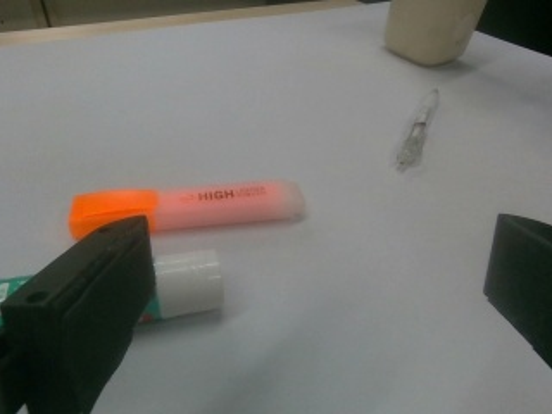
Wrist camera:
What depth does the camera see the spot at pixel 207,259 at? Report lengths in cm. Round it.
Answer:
roughly 16 cm
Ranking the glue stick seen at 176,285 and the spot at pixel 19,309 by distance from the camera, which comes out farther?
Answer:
the glue stick seen at 176,285
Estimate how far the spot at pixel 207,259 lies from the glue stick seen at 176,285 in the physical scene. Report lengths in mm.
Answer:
roughly 16 mm
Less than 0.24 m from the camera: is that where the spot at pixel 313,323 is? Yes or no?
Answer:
yes
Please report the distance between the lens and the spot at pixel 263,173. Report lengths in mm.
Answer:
roughly 246 mm
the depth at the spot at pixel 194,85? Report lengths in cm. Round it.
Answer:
roughly 33 cm
